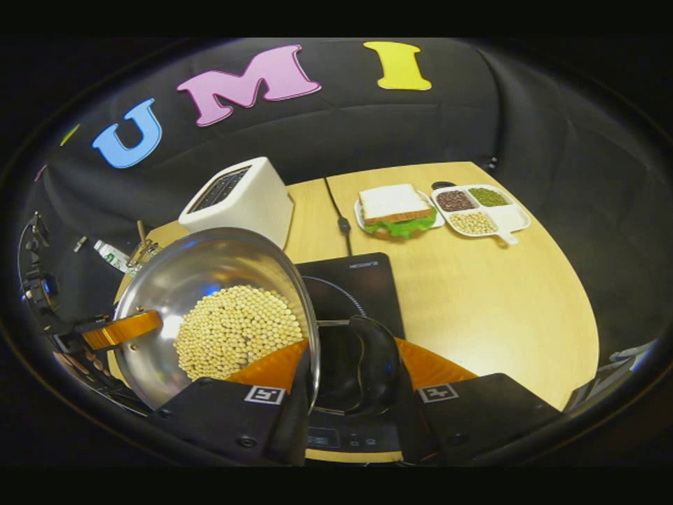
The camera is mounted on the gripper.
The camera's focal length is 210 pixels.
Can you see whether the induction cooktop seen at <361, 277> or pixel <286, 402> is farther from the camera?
The induction cooktop seen at <361, 277>.
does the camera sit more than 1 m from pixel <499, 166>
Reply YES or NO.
NO
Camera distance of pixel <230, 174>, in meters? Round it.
The depth is 0.34 m.
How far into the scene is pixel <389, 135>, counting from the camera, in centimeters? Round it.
The camera is 50 cm from pixel <389, 135>.
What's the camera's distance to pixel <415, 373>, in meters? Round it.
I'd say 0.08 m.
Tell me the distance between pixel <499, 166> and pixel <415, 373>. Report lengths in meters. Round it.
It comes to 0.85 m.
